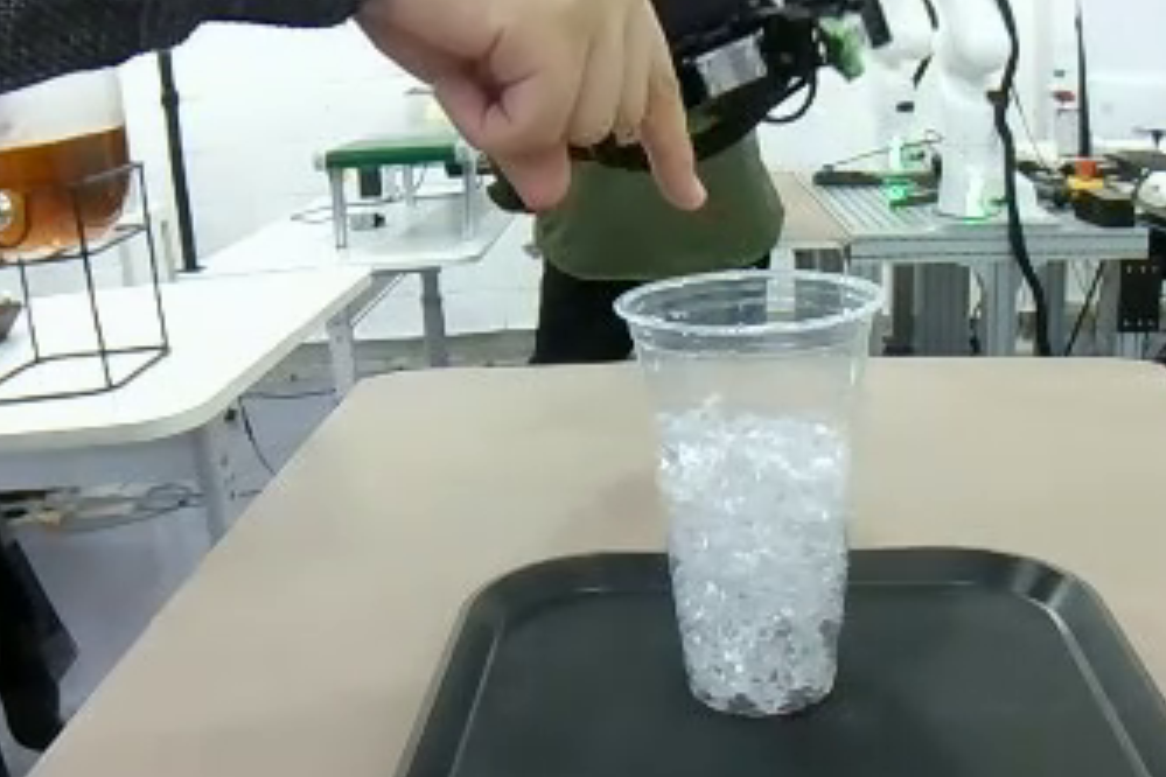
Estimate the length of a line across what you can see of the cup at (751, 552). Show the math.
True span ≈ 16.1 cm
Edges: (751, 271), (751, 715)
Apparent span = 715 − 271 = 444 px
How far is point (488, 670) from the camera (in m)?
0.501
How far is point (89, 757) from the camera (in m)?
0.452
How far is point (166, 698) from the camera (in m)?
0.490
